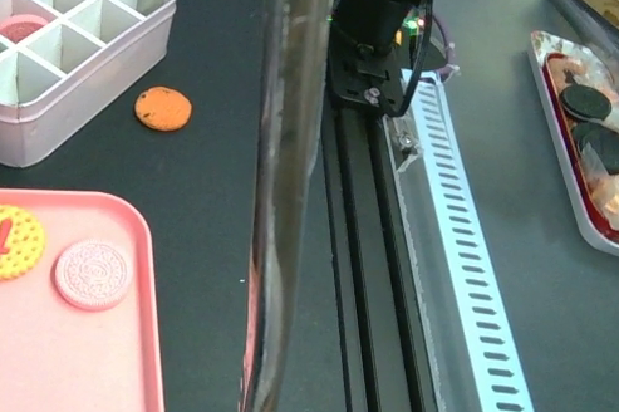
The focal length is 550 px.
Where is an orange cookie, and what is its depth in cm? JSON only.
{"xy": [163, 107], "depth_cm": 41.3}
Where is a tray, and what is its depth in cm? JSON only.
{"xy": [38, 83], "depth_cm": 34.8}
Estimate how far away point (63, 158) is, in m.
0.368
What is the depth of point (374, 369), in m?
0.334
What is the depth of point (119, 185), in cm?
36.7
